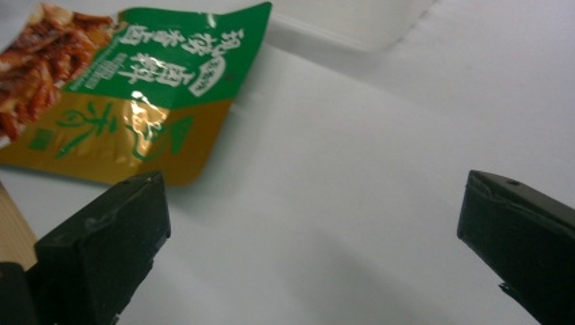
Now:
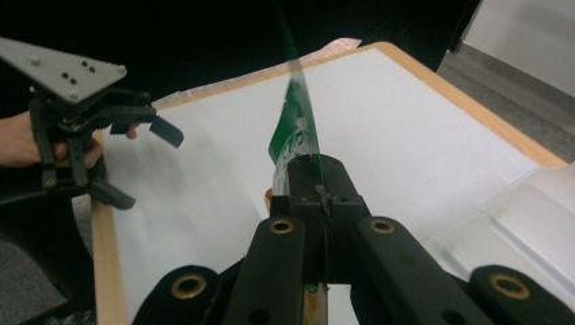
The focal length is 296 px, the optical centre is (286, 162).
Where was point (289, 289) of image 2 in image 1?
on the gripper
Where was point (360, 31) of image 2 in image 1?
out of view
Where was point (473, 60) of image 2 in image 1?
out of view
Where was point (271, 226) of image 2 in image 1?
on the gripper
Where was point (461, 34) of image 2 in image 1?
out of view
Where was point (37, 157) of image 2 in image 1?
out of view
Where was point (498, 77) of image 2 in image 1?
out of view
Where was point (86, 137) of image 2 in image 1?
out of view
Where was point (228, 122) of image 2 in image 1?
out of view
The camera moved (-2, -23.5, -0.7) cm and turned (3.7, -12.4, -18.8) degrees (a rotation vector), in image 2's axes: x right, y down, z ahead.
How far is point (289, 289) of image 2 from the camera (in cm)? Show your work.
Same point in image 1: it moves with the camera, so can't triangulate
Estimated depth ≈ 5.2 cm
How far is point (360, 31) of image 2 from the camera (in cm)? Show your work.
Same point in image 1: out of view, so can't triangulate
Estimated depth ≈ 148.2 cm
